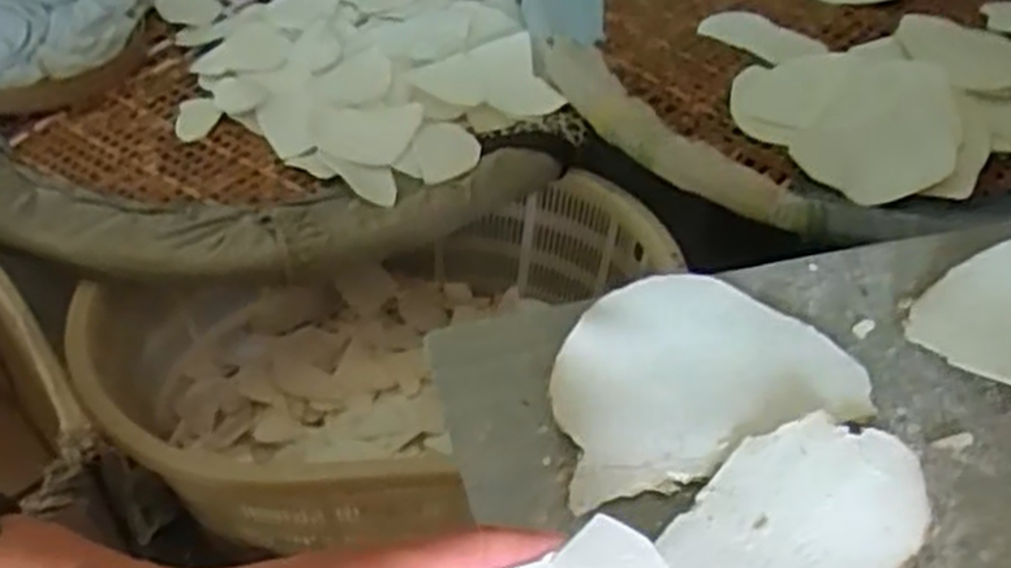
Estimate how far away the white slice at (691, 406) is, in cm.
48.8
